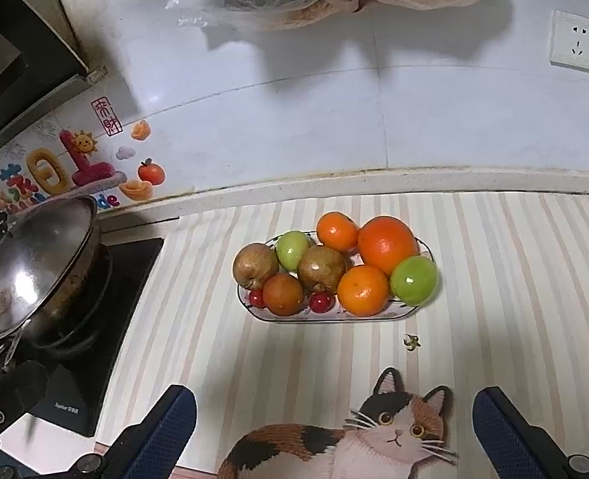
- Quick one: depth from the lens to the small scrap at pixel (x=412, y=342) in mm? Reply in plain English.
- 393 mm or so.
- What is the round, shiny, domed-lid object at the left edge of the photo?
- A lidded cooking pan
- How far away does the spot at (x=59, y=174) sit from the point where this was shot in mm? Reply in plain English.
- The depth is 656 mm.
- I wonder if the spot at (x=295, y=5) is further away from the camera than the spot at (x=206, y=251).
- no
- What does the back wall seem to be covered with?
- Glossy tiles
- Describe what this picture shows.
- A plate of assorted round fruit sits on a striped kitchen counter by a tiled wall, with a pan on a black stove to the left, a calico cat picture in front, and dark gripper fingers at the lower edge.
